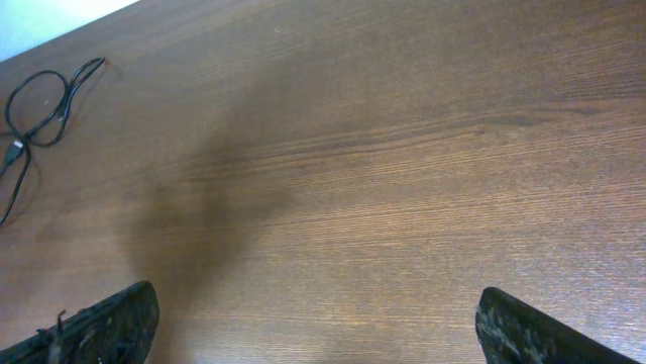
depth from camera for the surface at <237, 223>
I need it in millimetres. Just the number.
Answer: 408
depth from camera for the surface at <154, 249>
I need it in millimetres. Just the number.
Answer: 445
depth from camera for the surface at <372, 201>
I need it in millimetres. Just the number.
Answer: 354
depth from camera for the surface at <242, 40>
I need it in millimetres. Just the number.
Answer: 507
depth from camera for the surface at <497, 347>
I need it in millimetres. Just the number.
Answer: 85
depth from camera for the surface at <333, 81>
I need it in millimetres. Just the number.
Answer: 420
